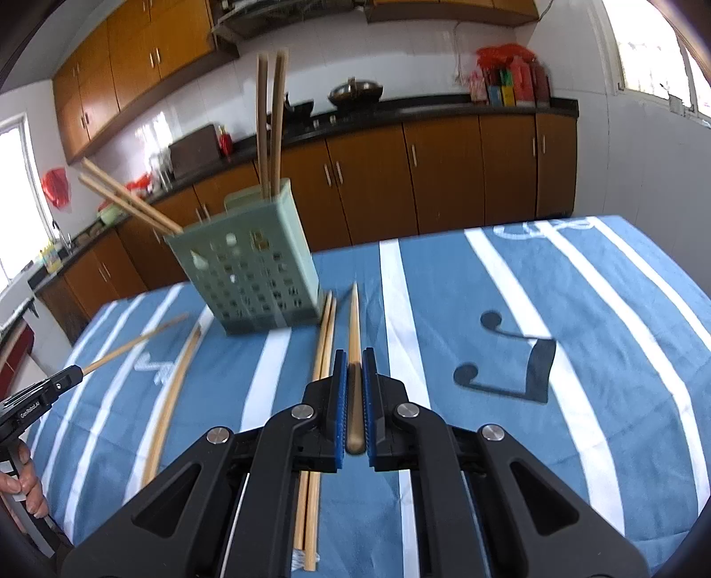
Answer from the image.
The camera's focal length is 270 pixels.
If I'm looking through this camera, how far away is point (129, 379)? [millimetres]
Estimated at 271 mm.
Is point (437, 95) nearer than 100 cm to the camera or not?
No
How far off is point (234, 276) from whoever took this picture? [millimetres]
Approximately 253 mm.
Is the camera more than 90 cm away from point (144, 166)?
Yes
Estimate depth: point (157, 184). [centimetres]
About 159.7 cm.
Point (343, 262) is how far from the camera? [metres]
The depth is 0.381 m.
